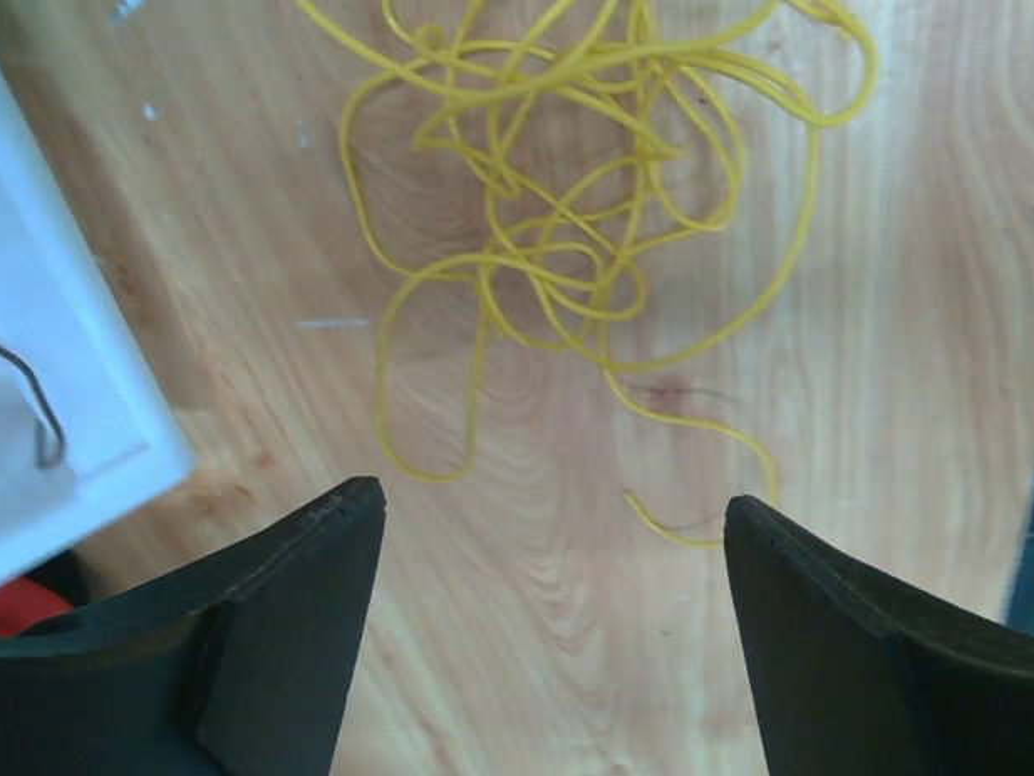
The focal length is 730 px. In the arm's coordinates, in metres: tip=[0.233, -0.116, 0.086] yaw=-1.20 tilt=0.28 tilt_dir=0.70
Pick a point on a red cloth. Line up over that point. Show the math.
Red cloth: pixel (22, 602)
Spot straight below the gripper: (582, 324)
Offset right in the picture: about -0.198 m
Offset up in the picture: about -0.107 m
Picture right, in the arm's axes = (cos(yaw), sin(yaw)) = (cos(-1.20), sin(-1.20)) = (0.362, -0.932)
Picture up, in the arm's axes = (-sin(yaw), cos(yaw)) = (0.932, 0.362)
Move = offset right * picture right + offset up * picture up = -0.198 * (0.362, -0.932) + (-0.107) * (0.932, 0.362) = (-0.171, 0.146) m
Target = tip + move = (0.233, -0.116) + (-0.171, 0.146) = (0.062, 0.030) m
Distance to move = sqrt((-0.171)^2 + 0.146^2) = 0.225 m
Lined up to begin with (within 0.02 m)? 0.225 >= 0.02, so no
